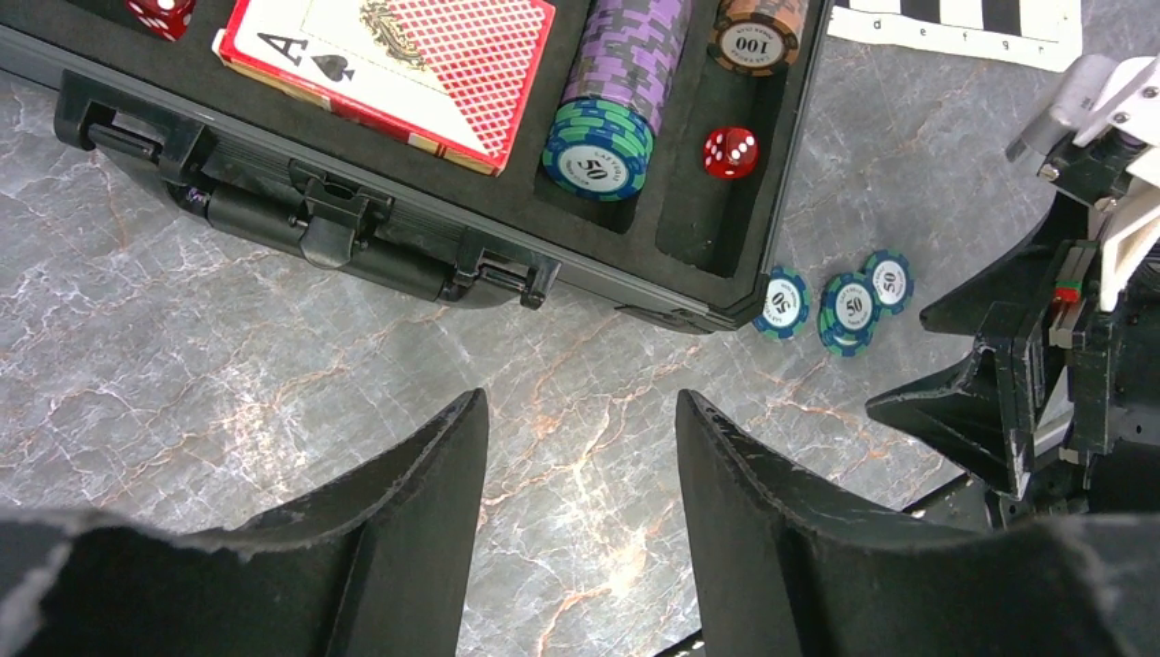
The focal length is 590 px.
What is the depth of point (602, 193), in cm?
23.7
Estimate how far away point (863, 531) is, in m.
0.065
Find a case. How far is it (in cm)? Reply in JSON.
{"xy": [287, 177], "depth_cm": 19.9}
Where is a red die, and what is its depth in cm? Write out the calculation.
Location: (731, 144)
Edges: (703, 153), (757, 153)
Size in the image = 757 - 703 = 54 px
True size ≈ 2.3 cm
Distance = focal length * true size / size in the image = 590 * 2.3 / 54 = 25.1 cm
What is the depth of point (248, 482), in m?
0.239
